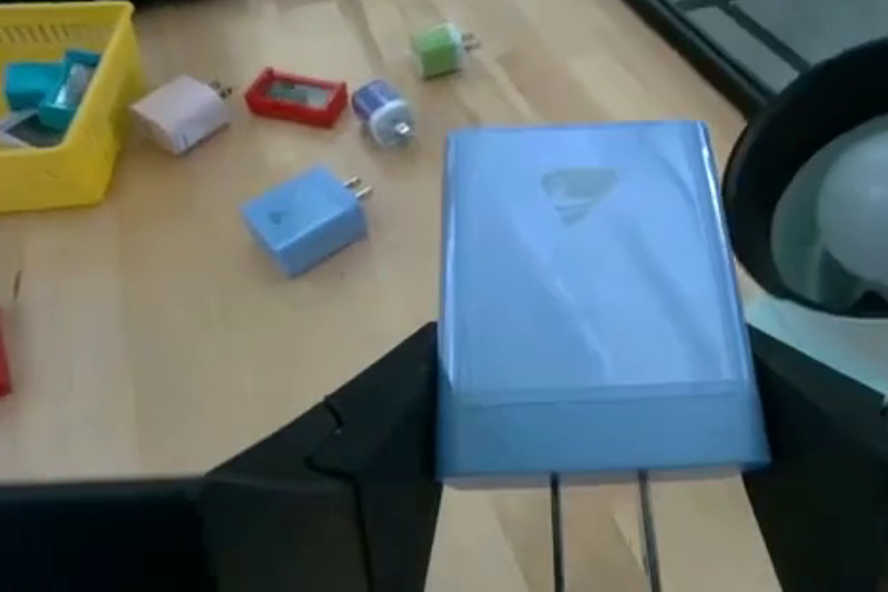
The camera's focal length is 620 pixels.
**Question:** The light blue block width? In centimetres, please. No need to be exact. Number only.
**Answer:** 4

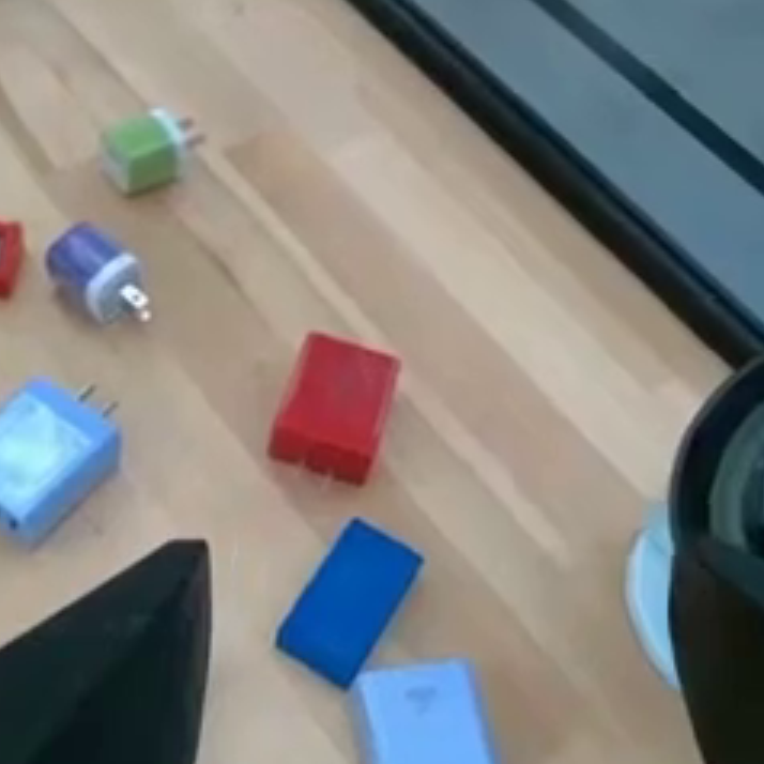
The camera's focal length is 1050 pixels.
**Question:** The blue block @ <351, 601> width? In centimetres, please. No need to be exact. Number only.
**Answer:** 4

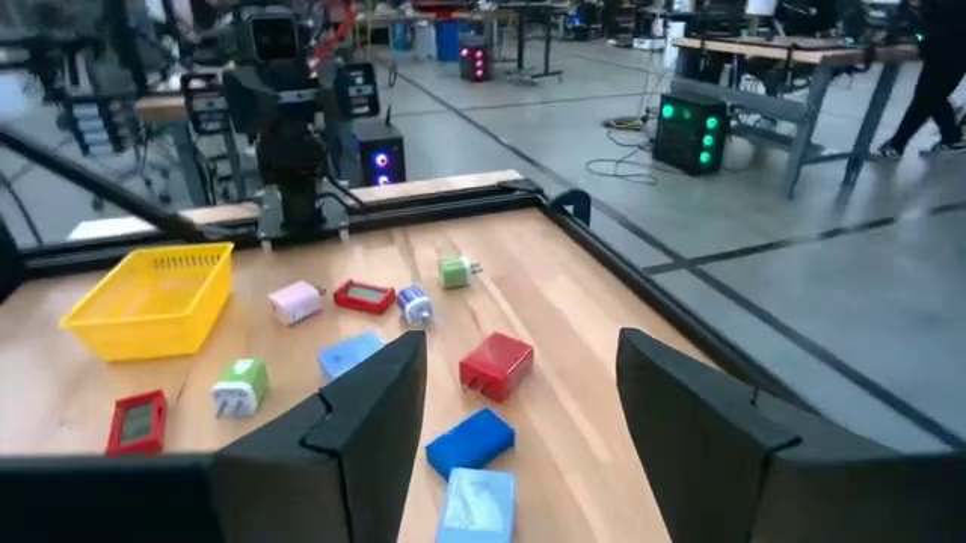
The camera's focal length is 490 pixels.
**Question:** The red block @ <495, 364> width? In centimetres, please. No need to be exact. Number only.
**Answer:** 6

